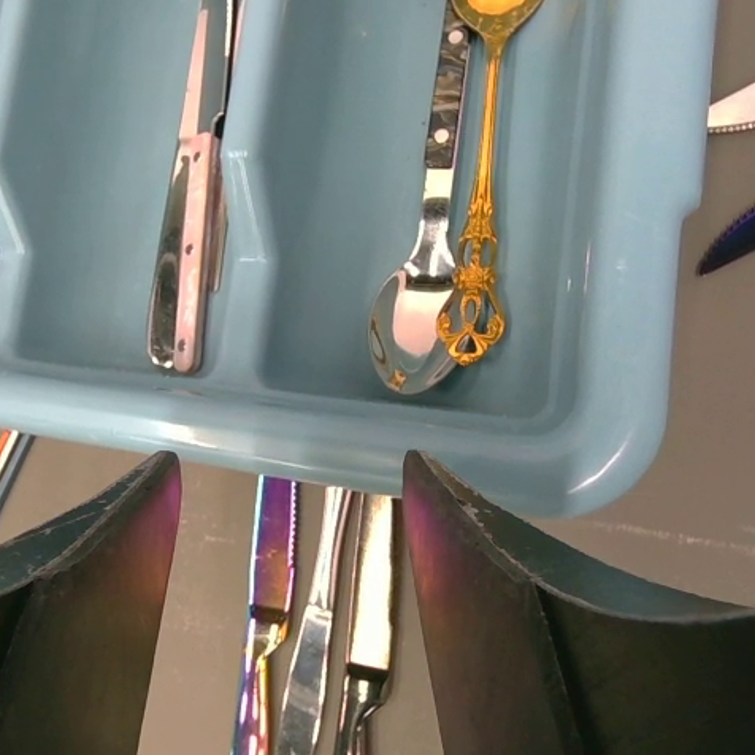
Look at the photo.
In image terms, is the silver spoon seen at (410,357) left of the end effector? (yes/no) no
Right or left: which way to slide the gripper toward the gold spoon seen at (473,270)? My answer: right.
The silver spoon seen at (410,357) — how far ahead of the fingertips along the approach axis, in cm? Around 8.0 cm to go.
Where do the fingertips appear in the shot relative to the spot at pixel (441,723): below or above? In the shot, the fingertips are above the spot at pixel (441,723).
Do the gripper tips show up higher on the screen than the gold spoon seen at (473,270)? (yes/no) No.
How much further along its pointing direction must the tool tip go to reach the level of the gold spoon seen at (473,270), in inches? About 4.3 in.
